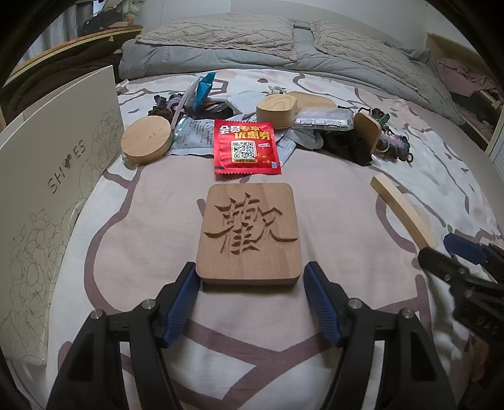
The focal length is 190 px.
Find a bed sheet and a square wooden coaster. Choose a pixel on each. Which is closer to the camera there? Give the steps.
Bed sheet: at (251, 348), depth ≈ 8.8 cm
Square wooden coaster: at (249, 239), depth ≈ 11.7 cm
Depths: 8.8 < 11.7
Closer to the camera: bed sheet
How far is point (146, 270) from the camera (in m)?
0.115
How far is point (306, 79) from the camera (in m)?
0.384
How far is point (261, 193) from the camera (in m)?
0.138
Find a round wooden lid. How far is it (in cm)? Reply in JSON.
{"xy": [146, 141], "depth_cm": 19.1}
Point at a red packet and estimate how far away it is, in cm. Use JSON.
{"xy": [244, 147], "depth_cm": 17.7}
